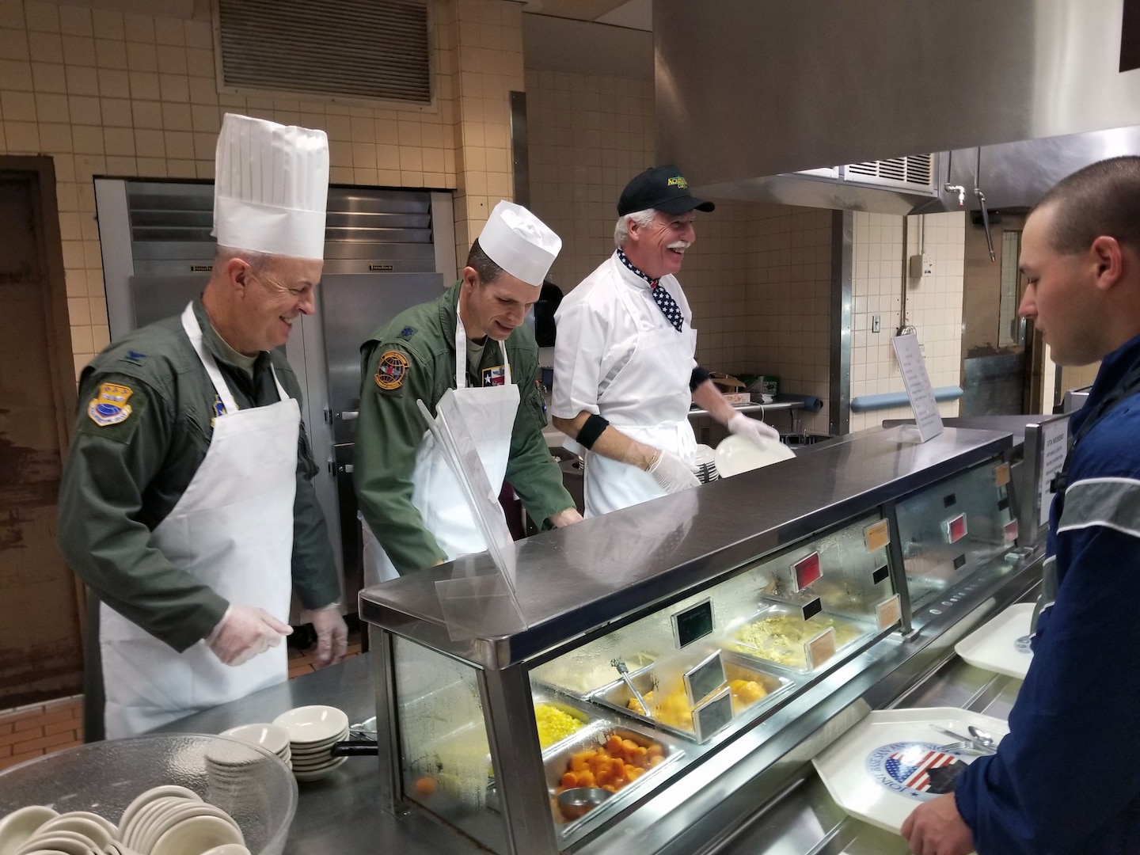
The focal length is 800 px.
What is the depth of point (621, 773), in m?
1.261
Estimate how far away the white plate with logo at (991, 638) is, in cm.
176.9
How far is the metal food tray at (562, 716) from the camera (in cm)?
140.9
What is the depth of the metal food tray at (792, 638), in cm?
162.5
